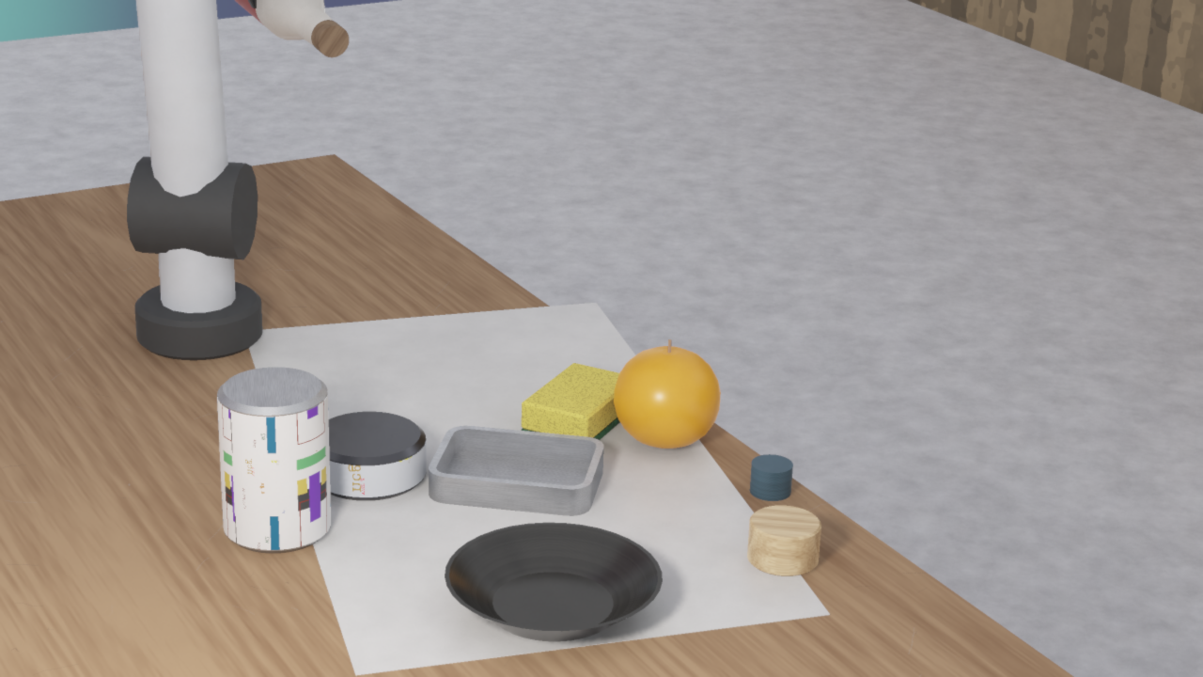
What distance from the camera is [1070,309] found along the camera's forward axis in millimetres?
4111

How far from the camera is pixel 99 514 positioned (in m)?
1.44

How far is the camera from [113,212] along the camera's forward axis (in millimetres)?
2013

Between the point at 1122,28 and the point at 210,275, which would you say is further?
the point at 1122,28

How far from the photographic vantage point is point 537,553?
1384 mm

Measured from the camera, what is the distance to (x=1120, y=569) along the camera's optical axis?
3.13 m

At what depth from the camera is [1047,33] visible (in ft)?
19.45

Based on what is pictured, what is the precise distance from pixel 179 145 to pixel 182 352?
174 mm

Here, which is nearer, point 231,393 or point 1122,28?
point 231,393

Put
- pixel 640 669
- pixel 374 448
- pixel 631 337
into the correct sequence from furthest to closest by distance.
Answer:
pixel 631 337, pixel 374 448, pixel 640 669

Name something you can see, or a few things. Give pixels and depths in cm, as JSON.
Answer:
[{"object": "sponge", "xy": [573, 403], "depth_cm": 156.4}, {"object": "can", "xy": [274, 459], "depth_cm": 136.4}]

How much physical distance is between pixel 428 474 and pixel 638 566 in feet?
0.74

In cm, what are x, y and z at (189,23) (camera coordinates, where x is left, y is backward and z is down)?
(31.9, -158.5, -24.4)

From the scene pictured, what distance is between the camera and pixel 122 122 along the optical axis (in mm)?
5068

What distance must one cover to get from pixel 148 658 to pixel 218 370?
439mm

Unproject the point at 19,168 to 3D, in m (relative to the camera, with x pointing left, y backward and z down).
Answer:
(1.344, -4.720, -0.392)

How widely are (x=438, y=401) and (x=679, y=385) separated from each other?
0.714ft

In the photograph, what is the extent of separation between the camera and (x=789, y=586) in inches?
54.21
